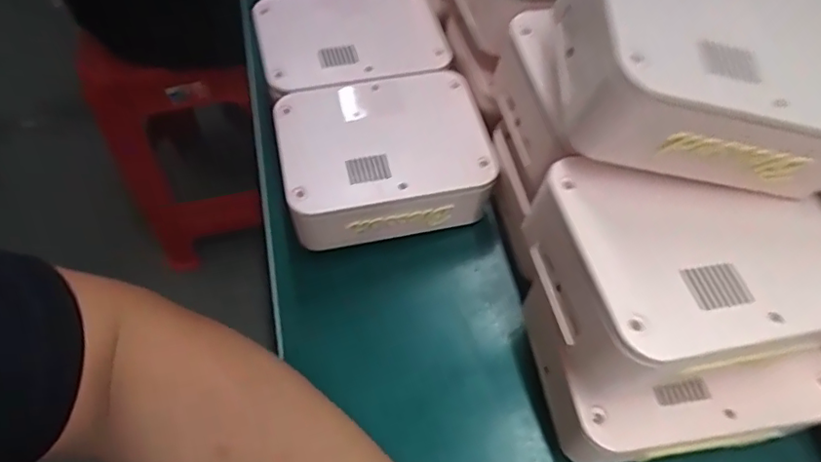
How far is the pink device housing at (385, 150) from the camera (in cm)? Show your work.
Opposite edges: (282, 183), (493, 146)
Physical span ≈ 13.8 cm
Apparent span = √((493 − 282)² + (183 − 146)²) = 214 px
Focal length ≈ 570 px
Distance from the camera = focal length × physical span ÷ apparent span = 570 × 13.8 ÷ 214 = 36.8 cm
